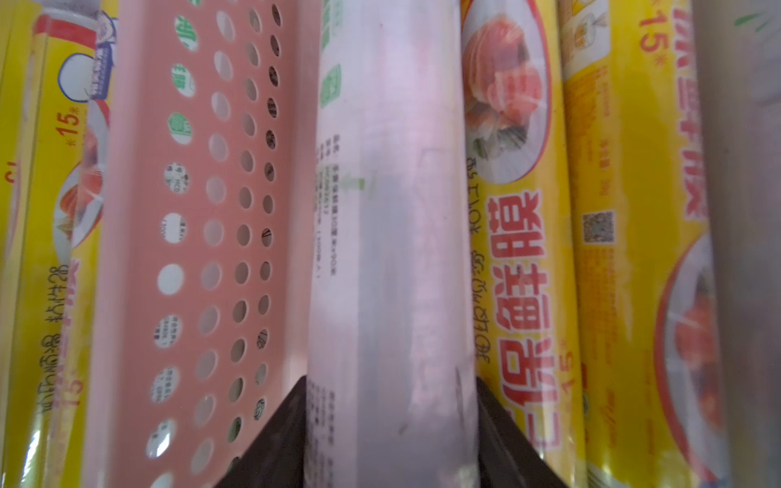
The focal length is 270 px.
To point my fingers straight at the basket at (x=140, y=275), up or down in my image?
Up.
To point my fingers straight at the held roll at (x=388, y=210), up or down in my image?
Up.
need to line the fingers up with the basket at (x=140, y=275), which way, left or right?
Left.
